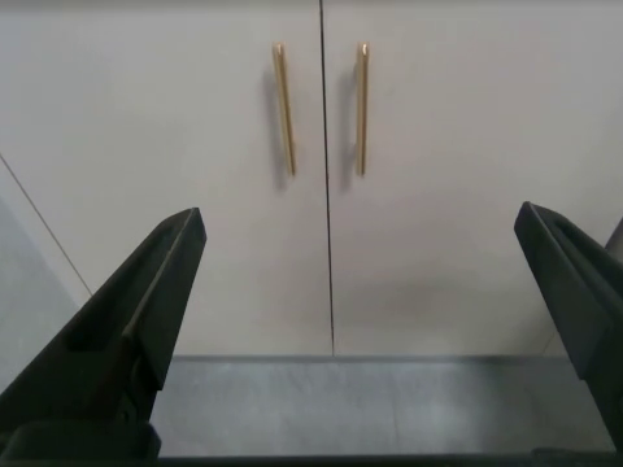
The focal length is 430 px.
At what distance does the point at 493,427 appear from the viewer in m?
0.76

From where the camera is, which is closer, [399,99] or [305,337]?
[399,99]

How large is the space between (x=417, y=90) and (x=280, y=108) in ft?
0.45

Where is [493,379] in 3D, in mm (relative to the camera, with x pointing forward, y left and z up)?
(812, -363, -290)

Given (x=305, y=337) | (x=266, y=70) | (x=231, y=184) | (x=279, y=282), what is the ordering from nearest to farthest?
(x=266, y=70) → (x=231, y=184) → (x=279, y=282) → (x=305, y=337)

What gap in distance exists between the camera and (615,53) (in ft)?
1.25

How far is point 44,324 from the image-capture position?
0.62m

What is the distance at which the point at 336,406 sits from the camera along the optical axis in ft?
2.62

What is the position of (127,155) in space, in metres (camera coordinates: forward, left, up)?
(0.477, 0.203, 0.087)

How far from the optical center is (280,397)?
2.675 ft

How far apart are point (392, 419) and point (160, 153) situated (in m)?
0.62

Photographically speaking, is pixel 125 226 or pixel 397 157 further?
pixel 125 226

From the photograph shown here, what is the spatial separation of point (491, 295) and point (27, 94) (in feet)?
2.11

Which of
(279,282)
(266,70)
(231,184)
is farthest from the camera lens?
(279,282)

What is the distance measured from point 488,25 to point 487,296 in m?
0.41

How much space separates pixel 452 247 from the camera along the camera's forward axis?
0.56 m

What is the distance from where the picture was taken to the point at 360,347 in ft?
2.41

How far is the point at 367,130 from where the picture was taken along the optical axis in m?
0.45

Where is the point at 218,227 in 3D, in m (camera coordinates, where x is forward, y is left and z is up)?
(0.549, 0.118, 0.007)

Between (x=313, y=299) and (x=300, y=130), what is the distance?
0.29 m

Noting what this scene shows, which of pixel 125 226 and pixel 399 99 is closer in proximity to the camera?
pixel 399 99

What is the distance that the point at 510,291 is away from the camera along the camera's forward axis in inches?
24.75

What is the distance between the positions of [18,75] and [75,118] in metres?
0.06
